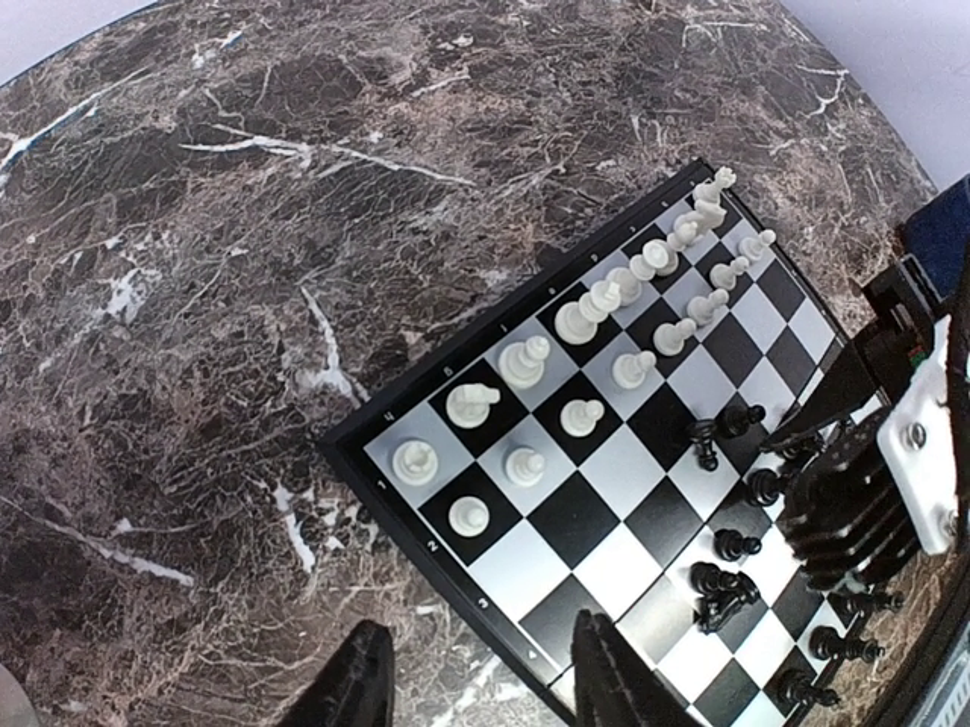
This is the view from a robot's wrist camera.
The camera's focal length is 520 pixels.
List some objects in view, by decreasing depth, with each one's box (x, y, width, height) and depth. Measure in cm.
1. white chess piece: [740, 229, 36, 33], 26.6 cm
2. white chess piece: [709, 257, 41, 34], 25.6 cm
3. white chess piece: [687, 288, 42, 39], 24.5 cm
4. white chess piece: [606, 267, 37, 40], 23.8 cm
5. white chess piece: [653, 318, 44, 38], 23.7 cm
6. black chess piece: [715, 404, 52, 35], 23.3 cm
7. white chess piece: [612, 351, 44, 38], 22.9 cm
8. white chess piece: [555, 280, 66, 65], 22.6 cm
9. black chess piece: [687, 420, 31, 51], 22.2 cm
10. white chess piece: [561, 400, 44, 38], 21.7 cm
11. white chess piece: [499, 335, 51, 54], 21.4 cm
12. black chess piece: [714, 529, 48, 33], 21.3 cm
13. chessboard: [324, 161, 535, 566], 21.3 cm
14. black chess piece: [809, 627, 76, 36], 20.4 cm
15. white chess piece: [505, 447, 41, 41], 20.4 cm
16. white chess piece: [391, 439, 47, 47], 20.0 cm
17. white chess piece: [449, 497, 41, 41], 20.0 cm
18. white chess piece: [446, 383, 54, 46], 19.8 cm
19. black chess piece: [779, 669, 61, 38], 19.5 cm

